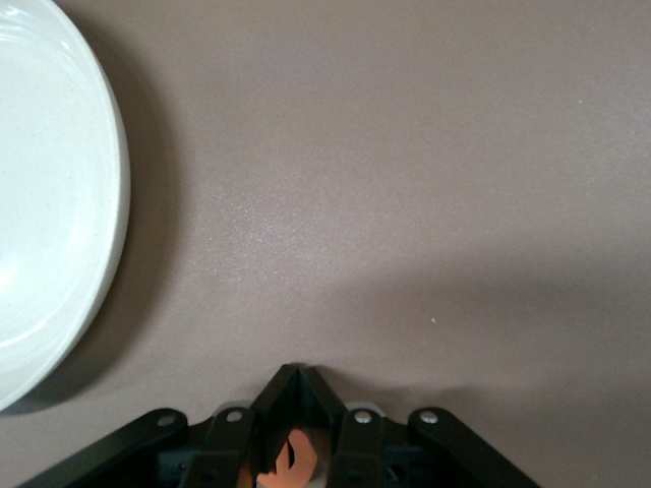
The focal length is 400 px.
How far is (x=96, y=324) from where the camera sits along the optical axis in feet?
0.582

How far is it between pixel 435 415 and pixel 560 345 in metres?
0.064

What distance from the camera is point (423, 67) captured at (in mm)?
155

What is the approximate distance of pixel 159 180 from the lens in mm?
175

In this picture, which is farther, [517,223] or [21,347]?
[21,347]

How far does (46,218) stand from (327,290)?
0.437ft

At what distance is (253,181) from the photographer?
166 millimetres

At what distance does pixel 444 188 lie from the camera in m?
0.151

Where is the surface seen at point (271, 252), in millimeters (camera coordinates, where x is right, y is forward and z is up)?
(-24, 164, -3)

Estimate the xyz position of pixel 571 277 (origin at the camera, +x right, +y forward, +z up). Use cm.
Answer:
(8.8, 14.1, -1.1)

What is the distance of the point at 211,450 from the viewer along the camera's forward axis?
0.308ft

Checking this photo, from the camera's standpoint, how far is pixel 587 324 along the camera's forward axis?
140 millimetres

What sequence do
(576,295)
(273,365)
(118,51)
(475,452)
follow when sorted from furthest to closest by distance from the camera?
(118,51)
(273,365)
(576,295)
(475,452)

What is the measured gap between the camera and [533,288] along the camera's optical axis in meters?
0.144

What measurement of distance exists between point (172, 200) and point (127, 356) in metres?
0.072

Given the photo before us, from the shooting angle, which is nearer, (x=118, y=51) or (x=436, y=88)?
(x=436, y=88)

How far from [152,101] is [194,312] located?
0.098 metres
